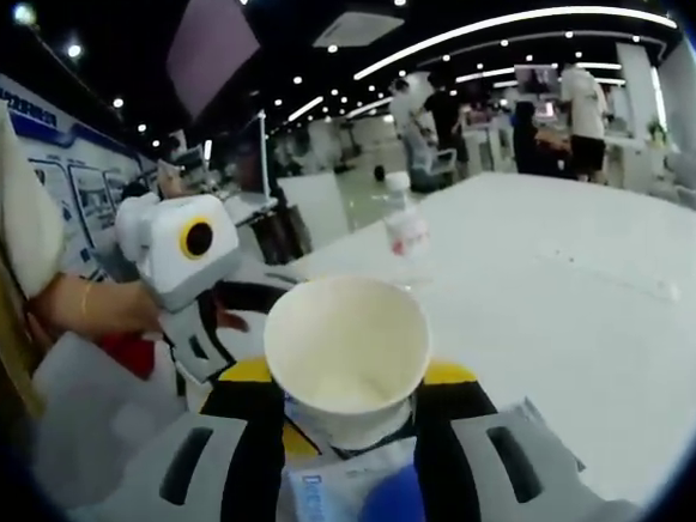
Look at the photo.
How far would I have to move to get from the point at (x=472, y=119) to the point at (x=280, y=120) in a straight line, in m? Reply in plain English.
A string stretched from the point at (x=472, y=119) to the point at (x=280, y=120) would measure 3.46 metres.
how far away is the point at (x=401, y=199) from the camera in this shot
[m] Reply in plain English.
In camera coordinates, the point at (x=401, y=199) has a depth of 0.33 metres.
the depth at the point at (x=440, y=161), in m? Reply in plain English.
The z-distance from the camera to the point at (x=440, y=161) is 2.60 metres.
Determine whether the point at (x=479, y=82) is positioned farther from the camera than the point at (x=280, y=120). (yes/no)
no
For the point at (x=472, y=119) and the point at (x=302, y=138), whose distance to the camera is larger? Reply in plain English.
Between the point at (x=472, y=119) and the point at (x=302, y=138), the object deeper in the scene is the point at (x=302, y=138).
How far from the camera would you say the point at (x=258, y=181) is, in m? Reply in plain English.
Along the camera's viewing axis, the point at (x=258, y=181) is 0.64 metres out.
